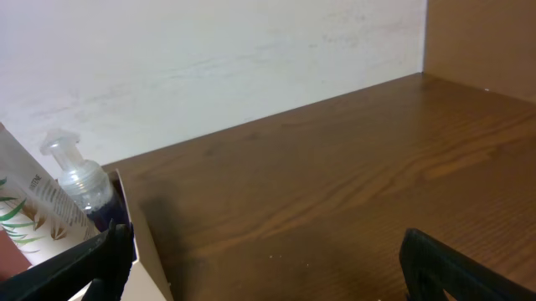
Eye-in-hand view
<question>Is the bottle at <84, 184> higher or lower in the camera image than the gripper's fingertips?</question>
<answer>Higher.</answer>
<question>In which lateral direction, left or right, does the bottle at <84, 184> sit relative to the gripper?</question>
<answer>Left.</answer>
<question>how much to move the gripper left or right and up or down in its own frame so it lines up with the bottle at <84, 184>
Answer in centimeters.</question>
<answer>Left 19.3 centimeters, down 8.1 centimeters.</answer>
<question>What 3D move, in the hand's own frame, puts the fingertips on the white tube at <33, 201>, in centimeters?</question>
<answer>Left 15.6 centimeters, down 3.6 centimeters, forward 7.7 centimeters.</answer>
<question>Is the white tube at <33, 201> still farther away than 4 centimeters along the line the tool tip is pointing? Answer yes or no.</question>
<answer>Yes.</answer>
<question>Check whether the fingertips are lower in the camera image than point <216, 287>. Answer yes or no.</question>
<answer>No.</answer>
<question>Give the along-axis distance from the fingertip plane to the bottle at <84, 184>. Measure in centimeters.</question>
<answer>17.0 centimeters.</answer>
